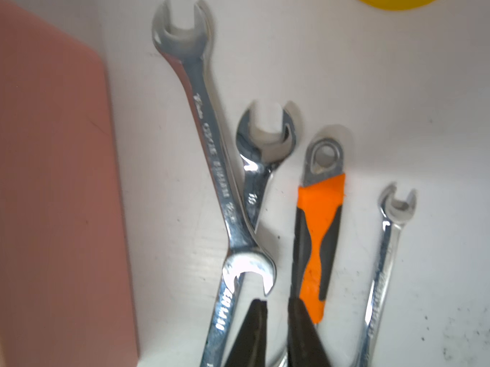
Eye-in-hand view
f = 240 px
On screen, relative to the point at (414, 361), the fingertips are higher.
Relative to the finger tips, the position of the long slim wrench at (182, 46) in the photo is higher.
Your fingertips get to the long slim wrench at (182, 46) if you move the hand 5 cm to the left, 9 cm up and 10 cm forward.
